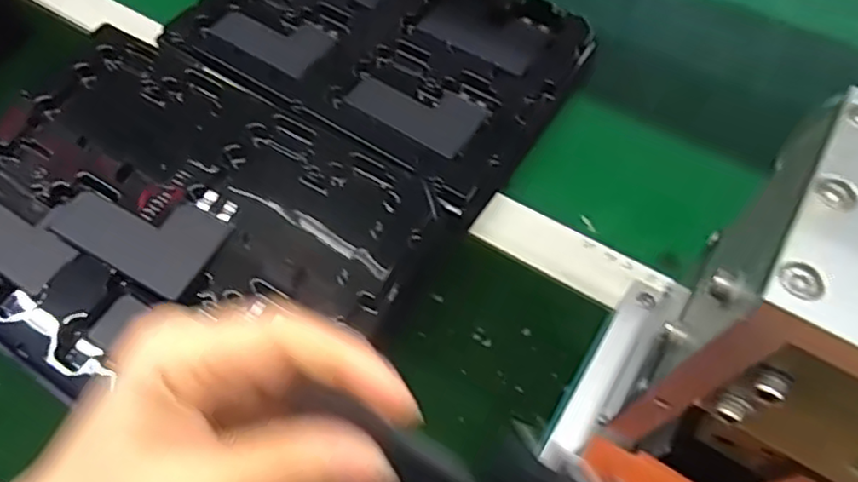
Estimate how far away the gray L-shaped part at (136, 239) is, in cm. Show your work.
Edge pixels: (73, 198), (200, 271)
Real span ≈ 8.6 cm
Span in the image = √((200 - 73)² + (271 - 198)²) = 146 px
Focal length ≈ 640 px
Distance = focal length · real span / span in the image = 640 · 8.6 / 146 = 37.7 cm
